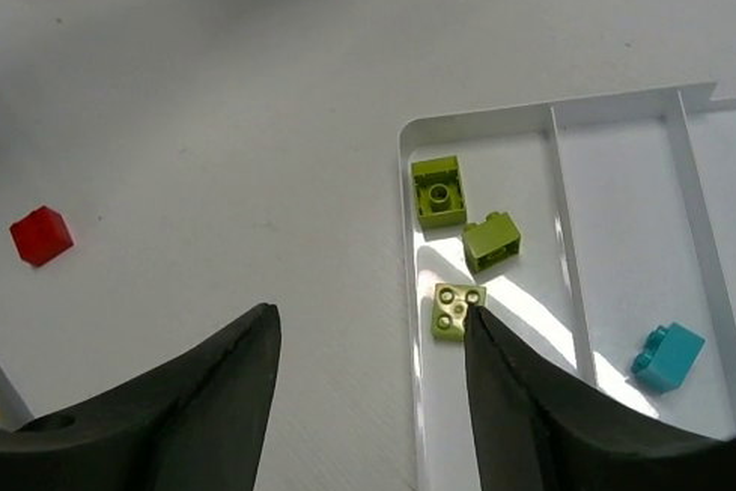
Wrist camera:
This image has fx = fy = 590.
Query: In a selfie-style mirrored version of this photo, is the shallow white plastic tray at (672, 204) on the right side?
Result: no
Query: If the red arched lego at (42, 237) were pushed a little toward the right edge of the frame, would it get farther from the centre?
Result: no
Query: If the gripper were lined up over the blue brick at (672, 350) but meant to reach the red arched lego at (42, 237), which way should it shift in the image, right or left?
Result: left
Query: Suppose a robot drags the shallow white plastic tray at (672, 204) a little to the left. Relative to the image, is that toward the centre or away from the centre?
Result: toward the centre
